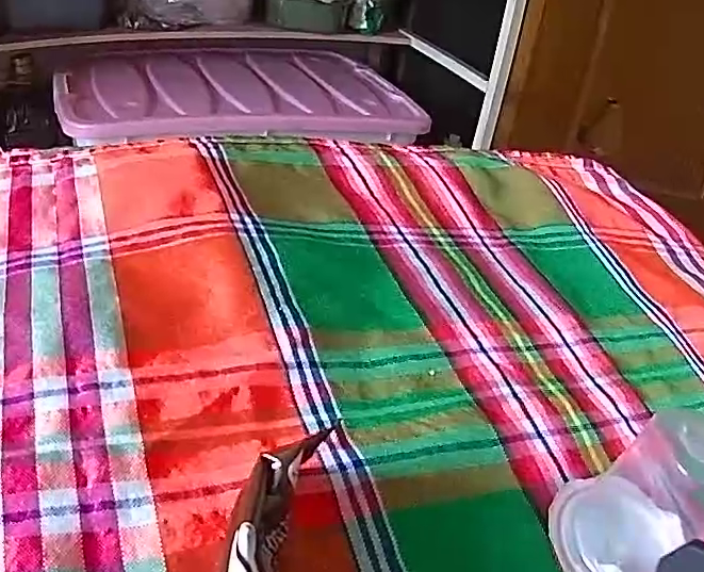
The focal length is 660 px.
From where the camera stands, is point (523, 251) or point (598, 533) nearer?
point (598, 533)

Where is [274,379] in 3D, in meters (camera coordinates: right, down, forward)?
(-0.020, 0.025, 0.171)

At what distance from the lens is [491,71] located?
961 mm

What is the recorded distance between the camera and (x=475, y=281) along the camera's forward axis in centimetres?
23.8

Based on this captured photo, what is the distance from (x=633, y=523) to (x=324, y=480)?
85 mm

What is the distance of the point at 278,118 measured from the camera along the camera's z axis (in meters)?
0.88

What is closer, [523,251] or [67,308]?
[67,308]

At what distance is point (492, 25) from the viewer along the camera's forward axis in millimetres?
997

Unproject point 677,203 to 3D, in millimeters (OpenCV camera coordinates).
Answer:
(768, -238, 1417)

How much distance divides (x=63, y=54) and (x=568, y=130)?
2.894 ft

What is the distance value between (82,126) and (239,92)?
24.8 centimetres

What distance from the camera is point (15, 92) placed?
0.97 meters

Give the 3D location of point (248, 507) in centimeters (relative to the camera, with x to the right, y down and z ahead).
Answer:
(-1.8, 4.0, 11.3)

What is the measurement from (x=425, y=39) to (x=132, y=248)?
3.445ft

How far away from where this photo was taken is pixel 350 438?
0.530ft

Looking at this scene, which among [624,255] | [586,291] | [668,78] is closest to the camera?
[586,291]

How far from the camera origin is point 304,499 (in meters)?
0.14

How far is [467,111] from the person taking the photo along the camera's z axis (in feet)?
3.44

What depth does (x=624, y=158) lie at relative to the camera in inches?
50.23

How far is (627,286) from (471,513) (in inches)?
6.22

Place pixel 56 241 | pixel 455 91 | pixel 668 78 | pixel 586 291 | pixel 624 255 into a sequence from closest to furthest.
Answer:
1. pixel 56 241
2. pixel 586 291
3. pixel 624 255
4. pixel 455 91
5. pixel 668 78

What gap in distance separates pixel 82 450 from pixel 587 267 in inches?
8.45

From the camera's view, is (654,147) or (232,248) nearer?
(232,248)
